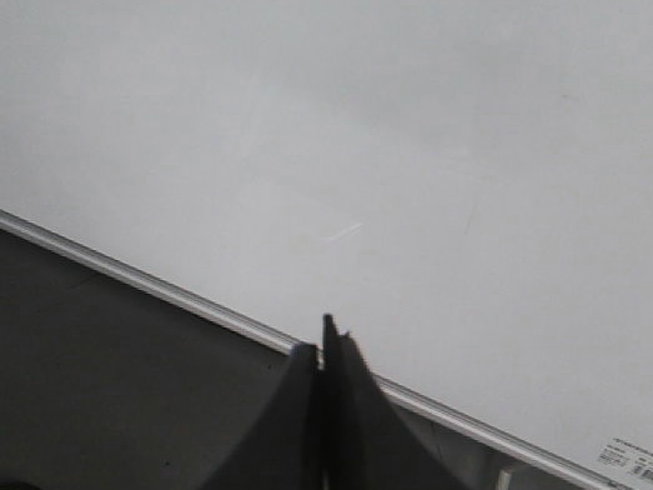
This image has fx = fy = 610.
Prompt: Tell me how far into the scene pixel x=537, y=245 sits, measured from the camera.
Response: 0.393 m

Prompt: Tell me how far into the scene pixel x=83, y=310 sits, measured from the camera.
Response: 1.180 m

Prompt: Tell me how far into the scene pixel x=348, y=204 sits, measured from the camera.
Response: 0.416 m

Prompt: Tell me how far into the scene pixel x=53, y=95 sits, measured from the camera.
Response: 0.439 m

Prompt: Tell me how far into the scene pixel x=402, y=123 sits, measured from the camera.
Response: 0.379 m

